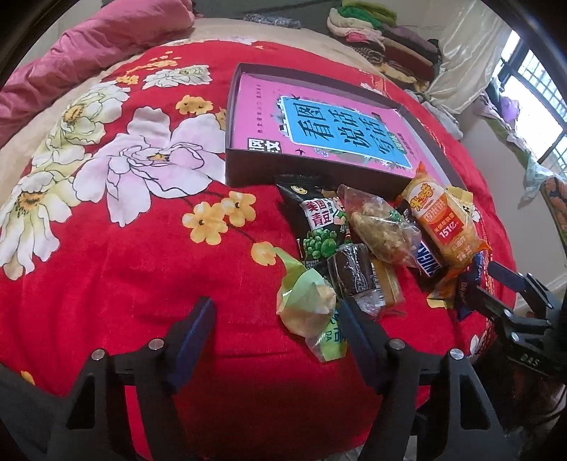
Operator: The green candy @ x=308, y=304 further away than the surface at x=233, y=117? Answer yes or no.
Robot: no
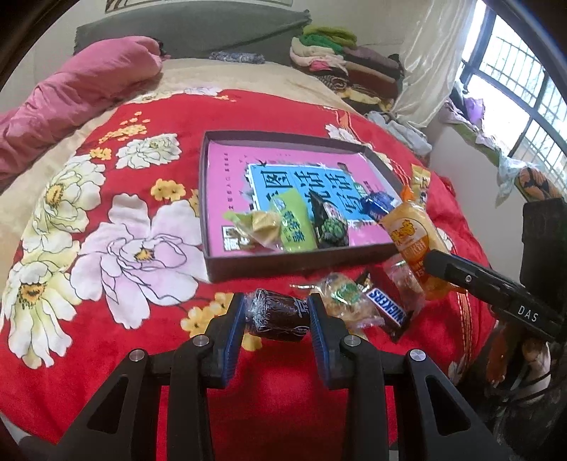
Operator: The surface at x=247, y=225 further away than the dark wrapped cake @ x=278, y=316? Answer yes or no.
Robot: yes
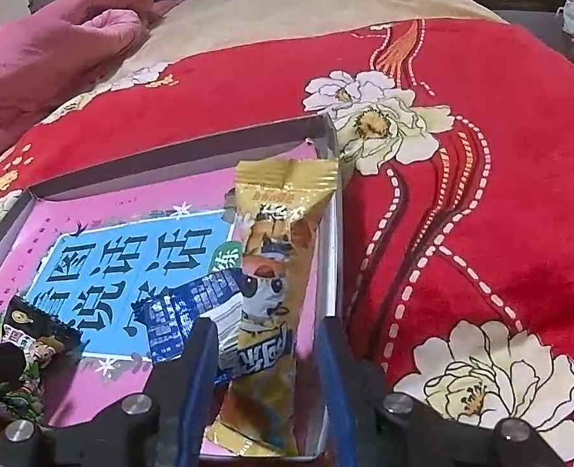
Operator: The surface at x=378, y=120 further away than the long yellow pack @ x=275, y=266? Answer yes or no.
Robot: yes
